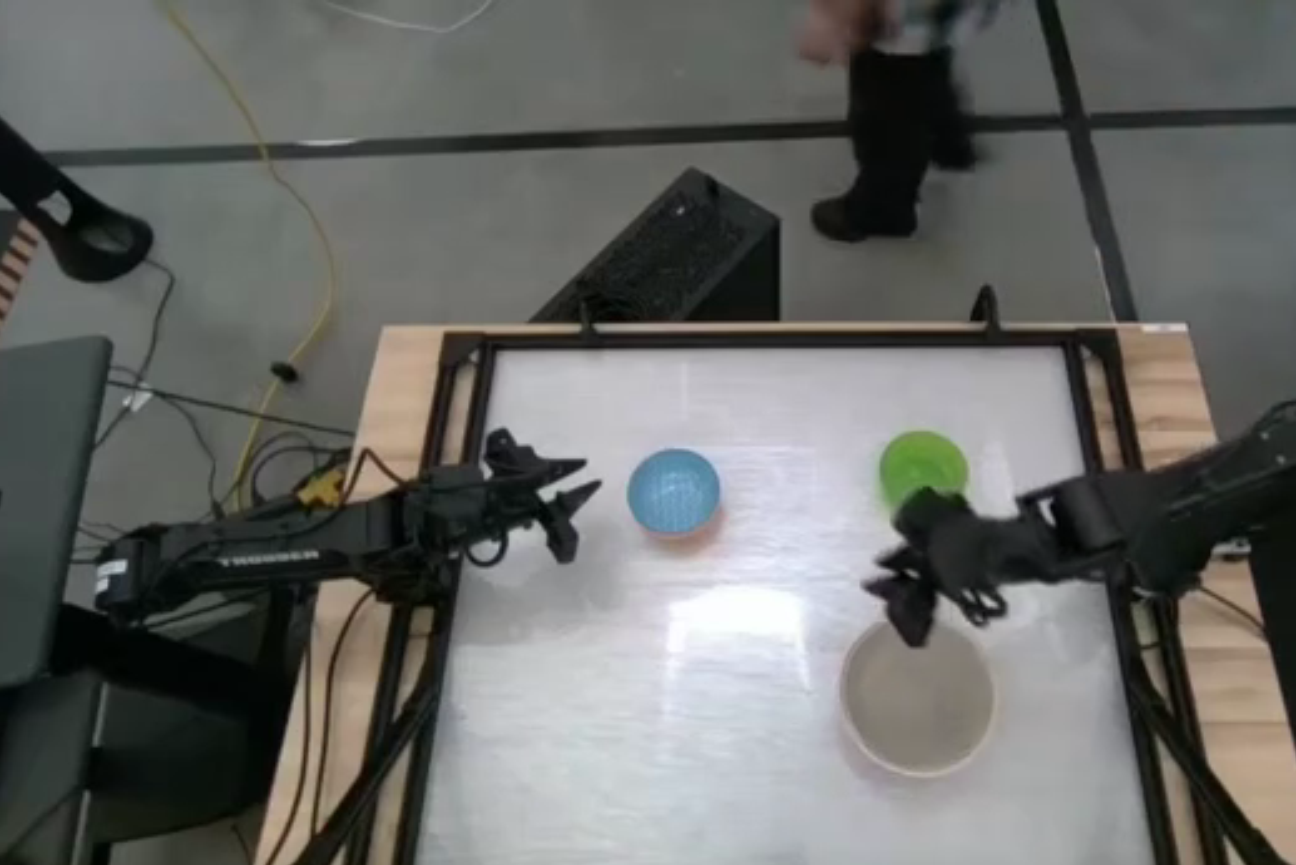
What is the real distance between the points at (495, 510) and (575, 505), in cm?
10.7
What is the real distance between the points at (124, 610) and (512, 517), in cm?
38.6
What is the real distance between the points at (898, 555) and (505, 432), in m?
0.50
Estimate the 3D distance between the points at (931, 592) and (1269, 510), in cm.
34.0
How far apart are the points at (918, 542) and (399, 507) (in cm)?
55.9
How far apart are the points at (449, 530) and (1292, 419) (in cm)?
80.8
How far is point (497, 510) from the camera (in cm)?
91.0
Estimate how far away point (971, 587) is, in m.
0.77
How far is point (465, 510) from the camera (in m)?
0.82
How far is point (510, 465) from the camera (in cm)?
89.9
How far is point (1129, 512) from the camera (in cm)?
67.2
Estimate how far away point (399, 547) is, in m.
0.85
